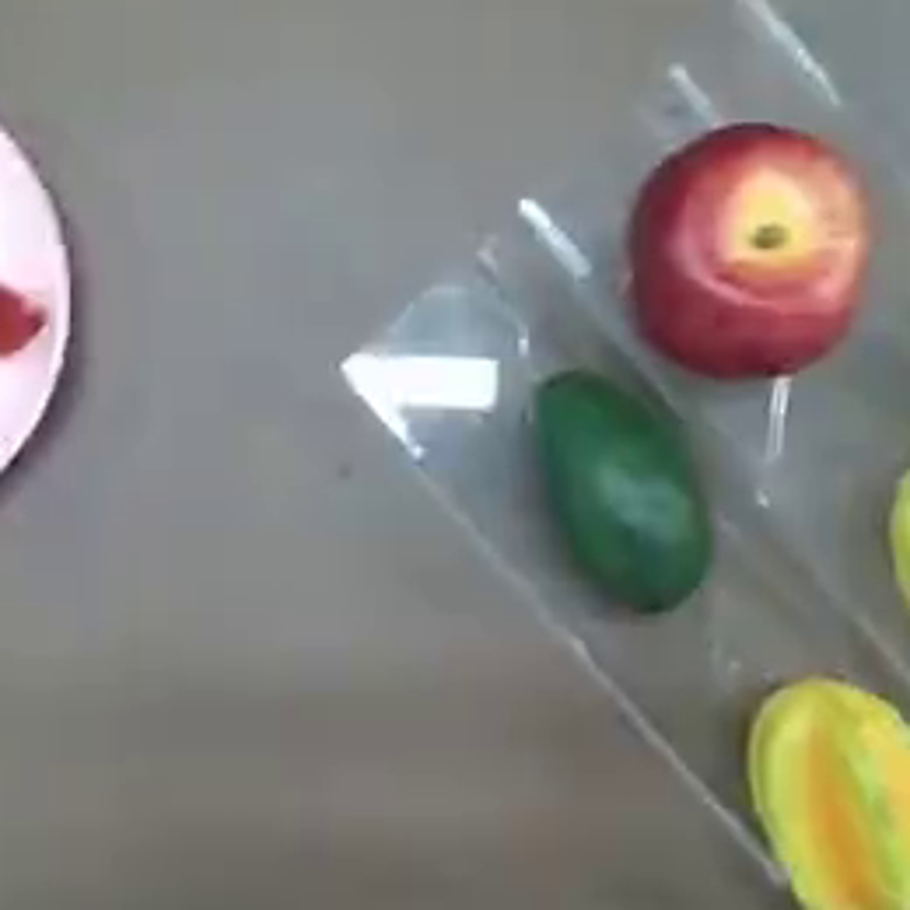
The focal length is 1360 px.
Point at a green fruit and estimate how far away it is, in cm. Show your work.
Position in the image: (624, 488)
Endpoints: (581, 372), (661, 611)
Apparent size = √((661 − 581)² + (611 − 372)²) = 252 px
Real size ≈ 9.5 cm
Depth = focal length × real size / apparent size = 1360 × 9.5 / 252 = 51.3 cm
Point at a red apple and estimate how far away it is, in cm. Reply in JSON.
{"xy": [750, 246], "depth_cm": 41.4}
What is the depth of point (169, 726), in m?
0.591
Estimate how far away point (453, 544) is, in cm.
58.2
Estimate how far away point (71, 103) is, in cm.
56.6
